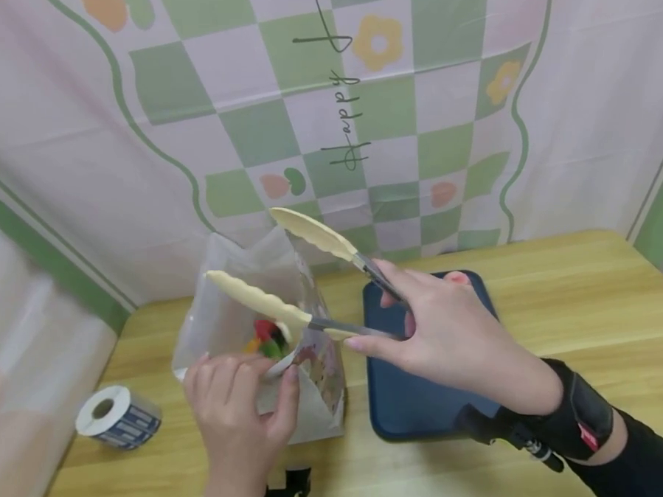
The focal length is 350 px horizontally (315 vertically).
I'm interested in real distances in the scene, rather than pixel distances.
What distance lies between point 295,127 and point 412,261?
1.213ft

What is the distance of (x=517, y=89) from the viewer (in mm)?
481

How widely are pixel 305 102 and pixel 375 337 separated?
0.35 metres

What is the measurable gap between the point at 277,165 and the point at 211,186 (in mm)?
108

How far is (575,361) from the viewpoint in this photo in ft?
1.61

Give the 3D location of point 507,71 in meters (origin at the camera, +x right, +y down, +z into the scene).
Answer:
(0.233, -0.260, 0.452)

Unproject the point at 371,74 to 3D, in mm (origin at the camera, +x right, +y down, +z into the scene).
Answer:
(49, -235, 431)

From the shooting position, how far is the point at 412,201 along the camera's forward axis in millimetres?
591

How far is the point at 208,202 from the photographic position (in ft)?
1.88

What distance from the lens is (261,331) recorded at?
1.490 feet

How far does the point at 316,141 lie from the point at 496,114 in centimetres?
26.9

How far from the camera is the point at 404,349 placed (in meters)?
0.25

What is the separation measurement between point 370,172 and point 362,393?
0.37 metres

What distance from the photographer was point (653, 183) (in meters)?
0.54

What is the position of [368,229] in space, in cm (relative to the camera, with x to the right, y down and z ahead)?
(6.9, -3.9, 64.6)

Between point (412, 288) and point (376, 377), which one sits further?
point (376, 377)

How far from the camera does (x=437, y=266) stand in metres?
0.68

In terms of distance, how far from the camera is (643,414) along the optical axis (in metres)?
0.41

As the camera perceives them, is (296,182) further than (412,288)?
Yes

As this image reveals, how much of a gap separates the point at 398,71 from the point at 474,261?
1.373 ft
